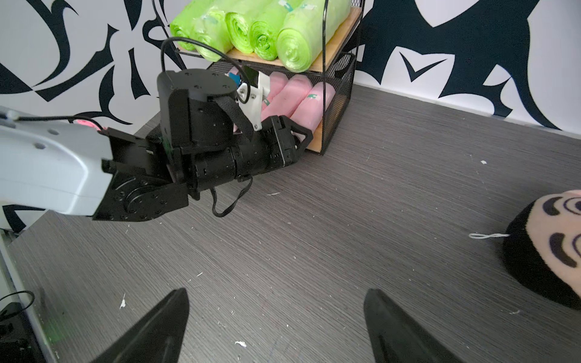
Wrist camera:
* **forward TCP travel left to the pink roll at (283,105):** 14.4 inches
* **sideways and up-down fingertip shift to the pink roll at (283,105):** 0.1 inches to the right, 1.4 inches up
